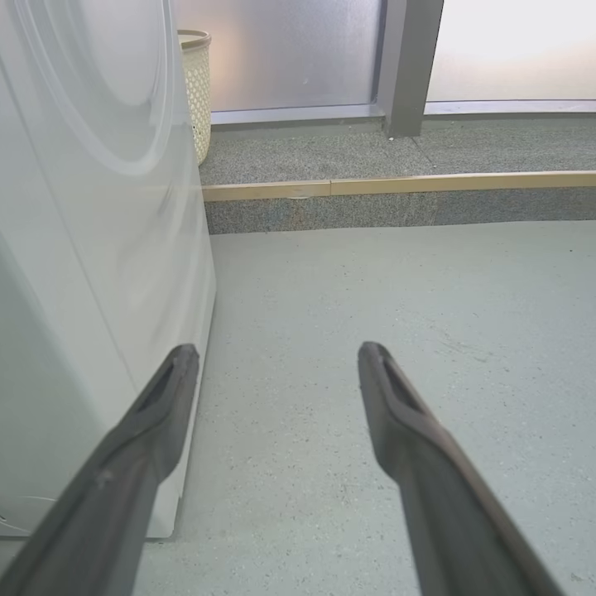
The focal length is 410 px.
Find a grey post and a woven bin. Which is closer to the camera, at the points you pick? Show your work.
Grey post: pixel (417, 30), depth ~ 87.0 cm
Woven bin: pixel (193, 38), depth ~ 73.3 cm
Compare the depths: 73.3 < 87.0
Closer to the camera: woven bin
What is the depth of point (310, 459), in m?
0.523
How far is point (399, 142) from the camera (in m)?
0.994
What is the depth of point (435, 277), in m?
0.796
